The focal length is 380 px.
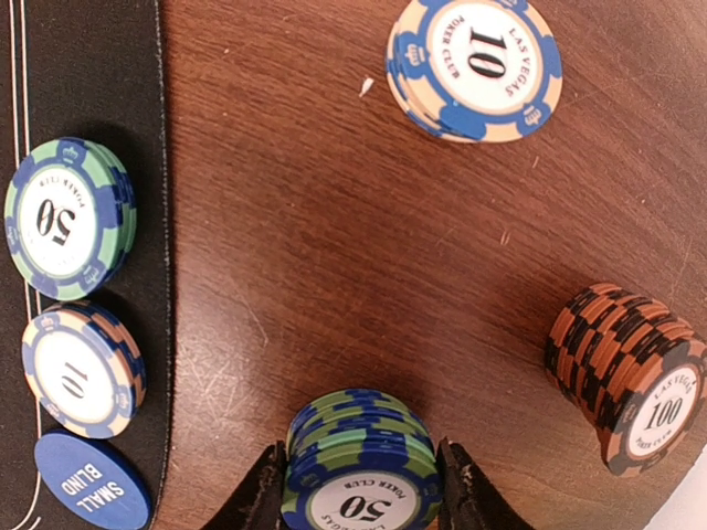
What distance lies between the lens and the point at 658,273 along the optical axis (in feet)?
0.340

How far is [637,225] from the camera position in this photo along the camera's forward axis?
0.099 metres

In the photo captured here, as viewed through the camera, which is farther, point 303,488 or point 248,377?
point 248,377

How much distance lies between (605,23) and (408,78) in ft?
0.266

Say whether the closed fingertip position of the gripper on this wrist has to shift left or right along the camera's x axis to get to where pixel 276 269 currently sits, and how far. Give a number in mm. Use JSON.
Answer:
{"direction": "left", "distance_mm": 22}

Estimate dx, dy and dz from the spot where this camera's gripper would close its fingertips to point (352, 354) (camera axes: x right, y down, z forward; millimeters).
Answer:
(-3, -30, 5)

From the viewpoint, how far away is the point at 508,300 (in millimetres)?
99

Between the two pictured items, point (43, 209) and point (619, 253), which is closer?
point (43, 209)

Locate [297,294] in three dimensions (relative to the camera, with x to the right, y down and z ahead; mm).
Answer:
(-15, 8, 93)

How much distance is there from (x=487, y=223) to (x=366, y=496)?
0.243ft

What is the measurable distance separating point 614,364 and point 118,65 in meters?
0.145

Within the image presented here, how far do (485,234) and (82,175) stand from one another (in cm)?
10.1

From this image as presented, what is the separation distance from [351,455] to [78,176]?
0.291 ft

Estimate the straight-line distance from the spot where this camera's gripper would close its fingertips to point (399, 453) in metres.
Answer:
0.022

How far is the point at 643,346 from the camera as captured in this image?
0.227 ft

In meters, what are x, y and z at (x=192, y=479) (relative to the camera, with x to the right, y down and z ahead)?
(-0.055, 0.072, 0.102)

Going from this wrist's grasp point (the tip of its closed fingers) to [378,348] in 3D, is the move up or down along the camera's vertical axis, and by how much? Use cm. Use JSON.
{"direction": "up", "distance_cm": 3.2}

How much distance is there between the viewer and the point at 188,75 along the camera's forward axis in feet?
0.259

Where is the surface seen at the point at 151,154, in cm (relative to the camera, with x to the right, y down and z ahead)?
(-5.1, -2.7, 8.0)

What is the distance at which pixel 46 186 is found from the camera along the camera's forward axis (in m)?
0.068

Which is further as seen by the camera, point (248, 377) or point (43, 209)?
point (248, 377)

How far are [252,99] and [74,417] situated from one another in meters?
0.101

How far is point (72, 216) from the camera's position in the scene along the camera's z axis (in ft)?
0.231

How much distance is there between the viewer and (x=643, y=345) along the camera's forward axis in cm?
7.0

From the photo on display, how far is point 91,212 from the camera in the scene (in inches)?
2.79
